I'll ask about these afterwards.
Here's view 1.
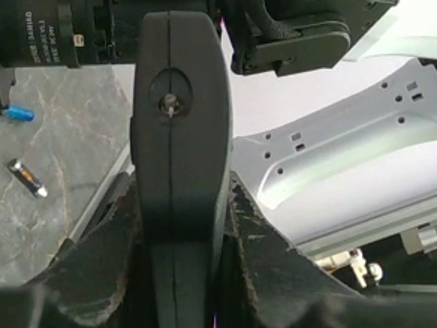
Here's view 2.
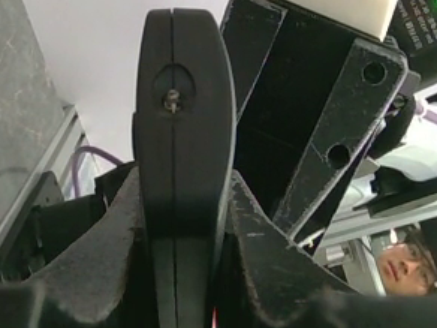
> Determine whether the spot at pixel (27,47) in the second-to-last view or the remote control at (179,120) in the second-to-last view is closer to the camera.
remote control at (179,120) in the second-to-last view
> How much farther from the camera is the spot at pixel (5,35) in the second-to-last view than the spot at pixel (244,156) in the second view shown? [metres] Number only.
0.046
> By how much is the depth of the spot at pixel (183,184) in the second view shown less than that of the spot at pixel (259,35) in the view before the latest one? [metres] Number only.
0.194
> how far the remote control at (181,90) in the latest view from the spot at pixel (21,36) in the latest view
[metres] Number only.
0.650
